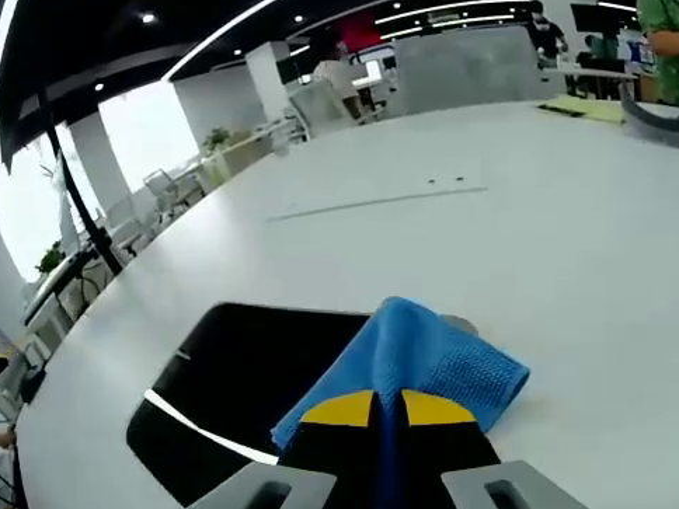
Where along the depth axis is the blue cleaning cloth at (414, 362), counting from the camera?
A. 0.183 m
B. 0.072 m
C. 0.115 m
C.
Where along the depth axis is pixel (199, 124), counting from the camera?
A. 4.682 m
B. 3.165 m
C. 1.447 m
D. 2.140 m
A.
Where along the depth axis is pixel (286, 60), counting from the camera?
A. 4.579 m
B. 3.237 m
B.
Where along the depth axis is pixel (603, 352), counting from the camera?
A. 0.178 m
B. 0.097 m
B.
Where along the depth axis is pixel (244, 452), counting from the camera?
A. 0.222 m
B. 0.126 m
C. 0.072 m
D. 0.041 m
B.
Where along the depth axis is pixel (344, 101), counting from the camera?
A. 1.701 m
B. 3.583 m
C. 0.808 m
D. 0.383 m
A.
